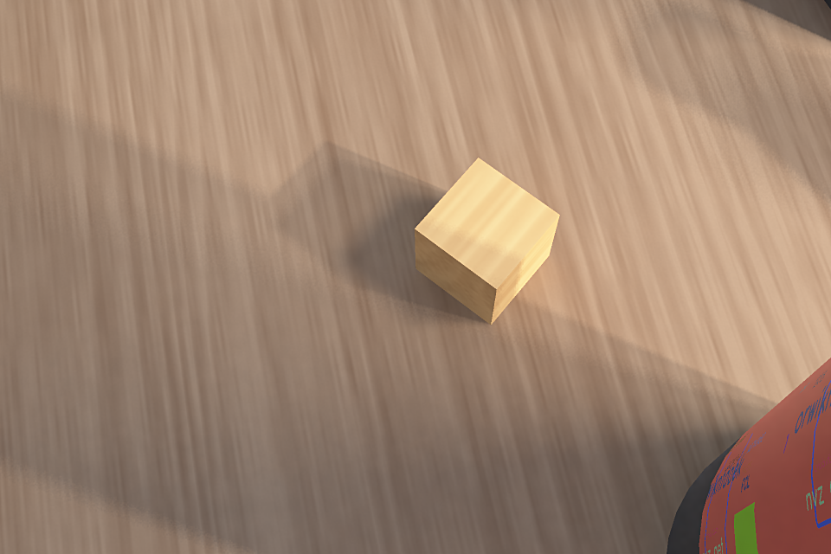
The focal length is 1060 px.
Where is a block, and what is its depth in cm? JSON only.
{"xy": [484, 240], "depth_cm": 29.8}
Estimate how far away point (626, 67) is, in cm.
35.3
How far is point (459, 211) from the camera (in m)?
0.301
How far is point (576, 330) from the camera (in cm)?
31.8
